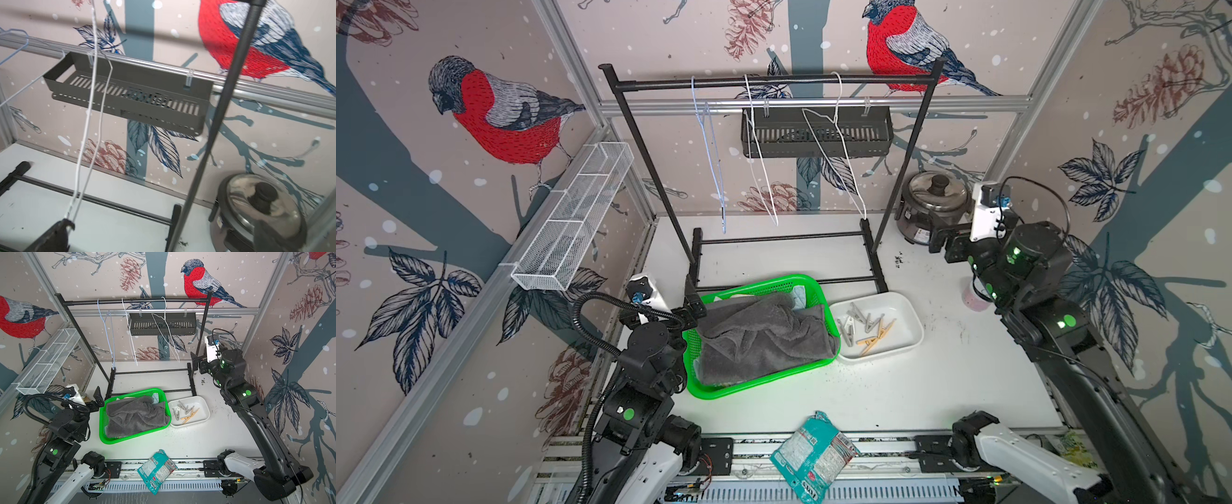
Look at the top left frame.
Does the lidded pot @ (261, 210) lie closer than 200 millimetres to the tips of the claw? nope
